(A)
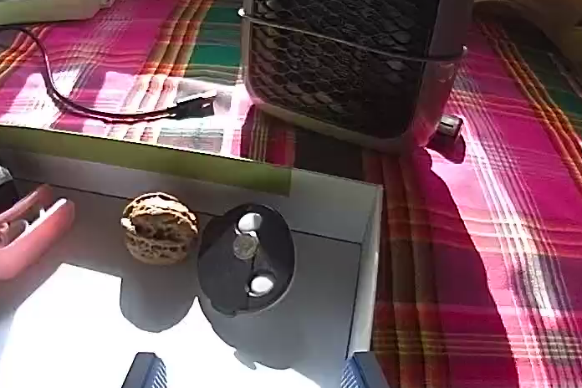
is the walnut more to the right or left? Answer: Left.
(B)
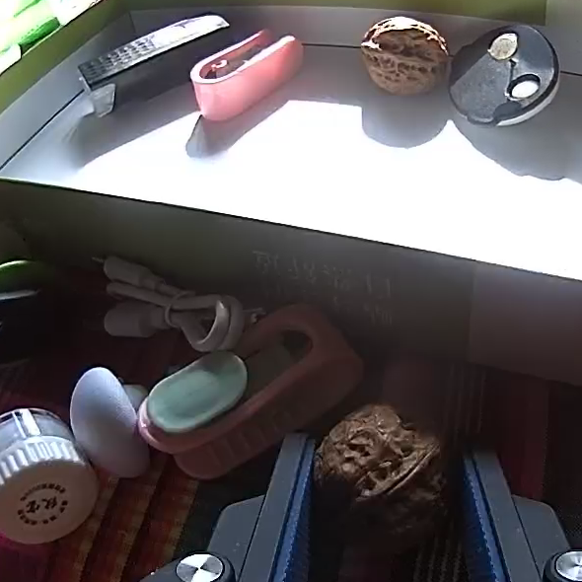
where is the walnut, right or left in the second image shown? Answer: Right.
